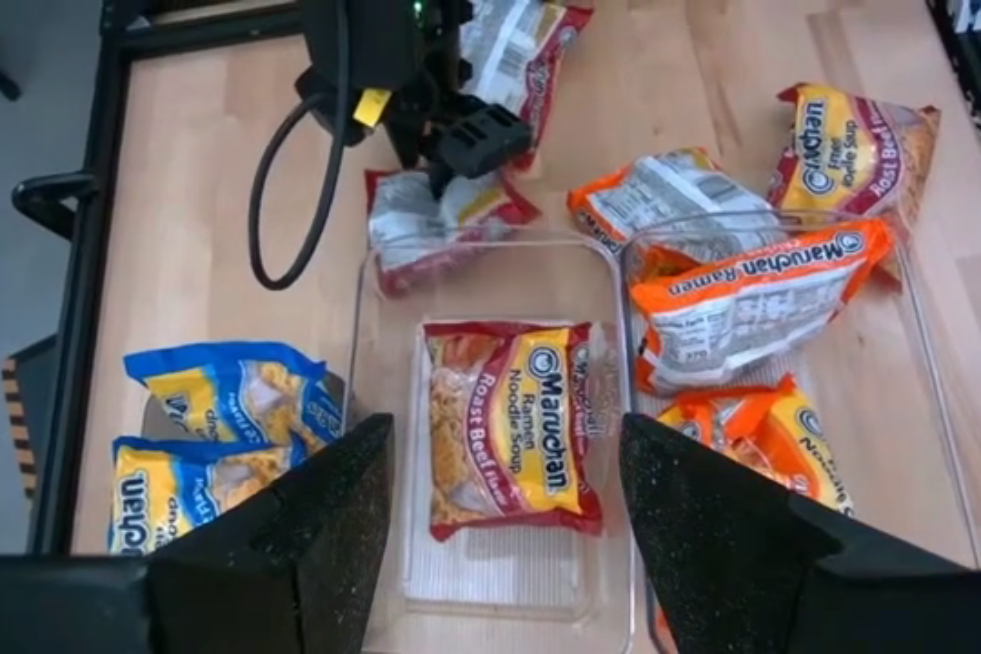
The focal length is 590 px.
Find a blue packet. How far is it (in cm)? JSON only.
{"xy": [240, 391], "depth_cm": 34.4}
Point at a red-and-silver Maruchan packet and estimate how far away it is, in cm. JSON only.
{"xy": [520, 33], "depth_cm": 46.9}
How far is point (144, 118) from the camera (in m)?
0.55
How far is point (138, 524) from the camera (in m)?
0.33
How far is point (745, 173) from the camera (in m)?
0.46
